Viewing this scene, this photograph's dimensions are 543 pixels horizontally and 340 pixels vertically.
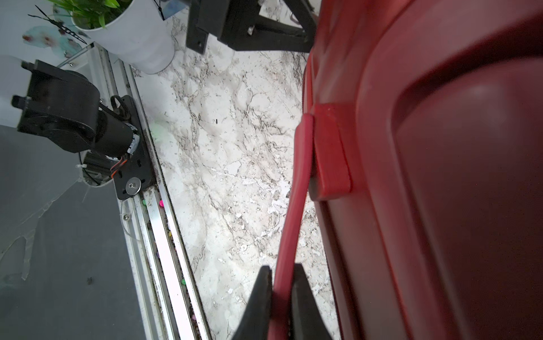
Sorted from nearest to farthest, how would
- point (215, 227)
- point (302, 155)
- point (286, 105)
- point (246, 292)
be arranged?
point (302, 155)
point (246, 292)
point (215, 227)
point (286, 105)

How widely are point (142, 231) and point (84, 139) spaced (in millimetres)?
153

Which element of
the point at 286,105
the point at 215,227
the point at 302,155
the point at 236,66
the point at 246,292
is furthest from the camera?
the point at 236,66

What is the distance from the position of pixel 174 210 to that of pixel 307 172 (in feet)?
1.021

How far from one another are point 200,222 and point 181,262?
6.1 cm

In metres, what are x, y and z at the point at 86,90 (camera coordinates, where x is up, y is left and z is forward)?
(0.098, 0.248, 0.254)

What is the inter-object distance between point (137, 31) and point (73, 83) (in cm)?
14.0

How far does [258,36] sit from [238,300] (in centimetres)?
30.0

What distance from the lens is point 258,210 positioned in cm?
29.8

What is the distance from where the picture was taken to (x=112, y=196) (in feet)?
1.130

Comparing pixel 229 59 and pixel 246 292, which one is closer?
pixel 246 292

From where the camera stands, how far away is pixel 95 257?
1.052ft

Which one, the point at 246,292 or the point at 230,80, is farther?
the point at 230,80

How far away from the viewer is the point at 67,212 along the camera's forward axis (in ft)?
1.148

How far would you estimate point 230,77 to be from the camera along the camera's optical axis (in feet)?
1.223

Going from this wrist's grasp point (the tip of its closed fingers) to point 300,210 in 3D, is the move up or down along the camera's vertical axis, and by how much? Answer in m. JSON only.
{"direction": "up", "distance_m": 0.035}

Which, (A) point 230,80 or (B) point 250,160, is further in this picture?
(A) point 230,80

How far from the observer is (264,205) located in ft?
0.980

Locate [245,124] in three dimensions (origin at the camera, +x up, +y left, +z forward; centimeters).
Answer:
(7.4, 4.8, 34.1)

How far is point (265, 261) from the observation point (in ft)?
0.910

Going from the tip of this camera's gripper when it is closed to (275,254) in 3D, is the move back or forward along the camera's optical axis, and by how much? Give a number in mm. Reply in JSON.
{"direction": "forward", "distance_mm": 182}

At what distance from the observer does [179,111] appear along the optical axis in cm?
37.2

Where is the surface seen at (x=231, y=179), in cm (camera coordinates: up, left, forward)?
(-1.6, 6.7, 31.9)

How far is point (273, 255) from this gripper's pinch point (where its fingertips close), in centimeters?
19.5

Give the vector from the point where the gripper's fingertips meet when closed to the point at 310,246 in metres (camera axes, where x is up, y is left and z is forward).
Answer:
(-0.053, -0.054, 0.178)

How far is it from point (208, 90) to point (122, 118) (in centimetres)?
16.2

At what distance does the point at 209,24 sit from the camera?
0.434 ft
